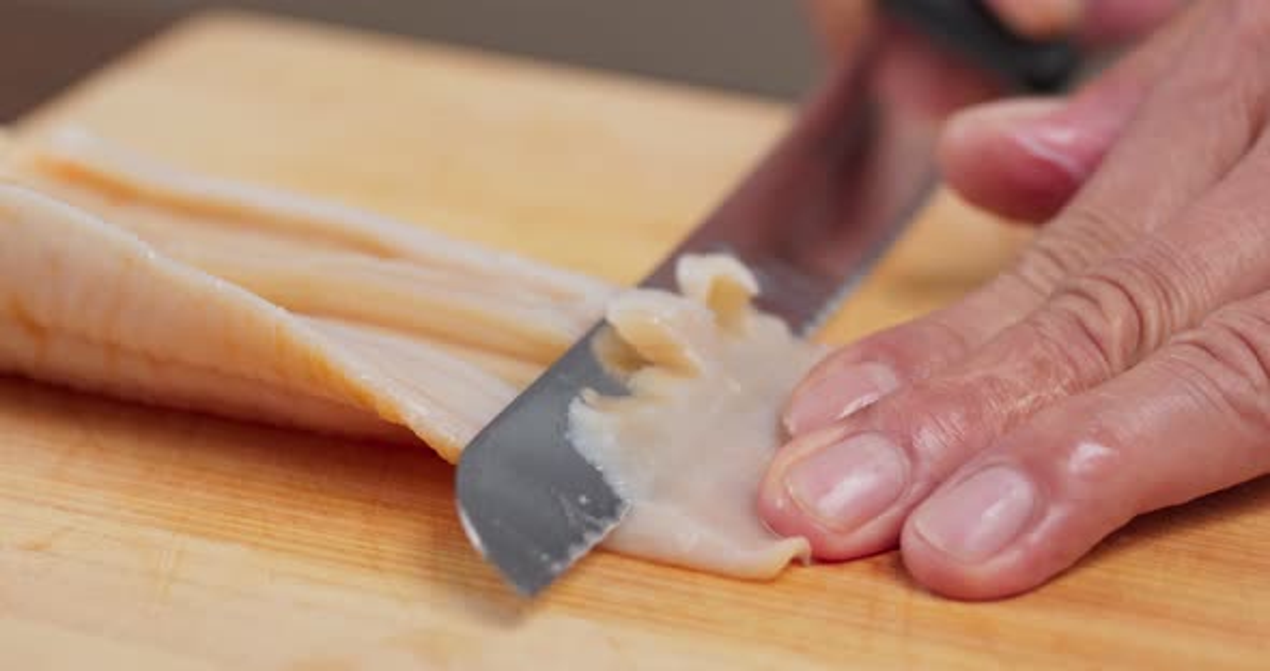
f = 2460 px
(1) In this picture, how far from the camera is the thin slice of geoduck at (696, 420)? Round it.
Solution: 33 cm.
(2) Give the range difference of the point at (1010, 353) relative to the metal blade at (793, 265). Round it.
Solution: -7 cm.
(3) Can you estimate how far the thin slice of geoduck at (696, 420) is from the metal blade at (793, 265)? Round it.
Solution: 7 cm.
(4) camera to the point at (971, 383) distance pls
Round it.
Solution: 32 cm.
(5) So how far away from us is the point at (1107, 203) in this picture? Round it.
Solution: 36 cm.
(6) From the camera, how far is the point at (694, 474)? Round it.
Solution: 32 cm.
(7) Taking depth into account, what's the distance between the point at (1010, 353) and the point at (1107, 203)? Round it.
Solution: 5 cm.
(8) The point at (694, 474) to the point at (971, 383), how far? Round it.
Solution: 4 cm.
